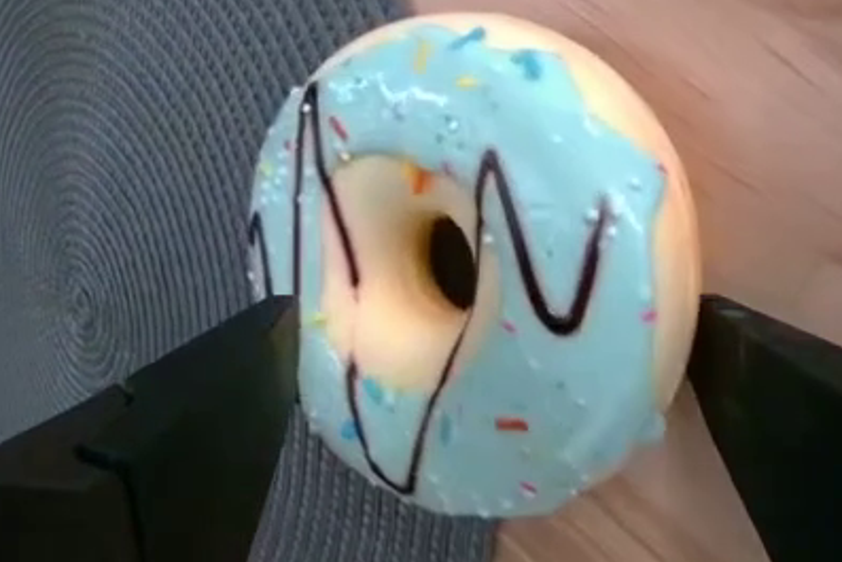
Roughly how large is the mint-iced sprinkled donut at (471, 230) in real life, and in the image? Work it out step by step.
Actual span ~ 7.7 cm
Edges: (474, 15), (474, 514)
Span in pixels = 514 - 15 = 499 px
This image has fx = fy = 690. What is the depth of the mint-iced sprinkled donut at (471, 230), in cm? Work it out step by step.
Depth = focal length * actual span / span in pixels = 690 * 7.7 / 499 = 10.6 cm
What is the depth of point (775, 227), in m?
0.102
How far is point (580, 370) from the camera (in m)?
0.093
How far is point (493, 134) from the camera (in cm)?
9.8
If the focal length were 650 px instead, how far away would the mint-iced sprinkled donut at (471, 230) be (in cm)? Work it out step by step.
Depth = focal length * actual span / span in pixels = 650 * 7.7 / 499 = 10.0 cm
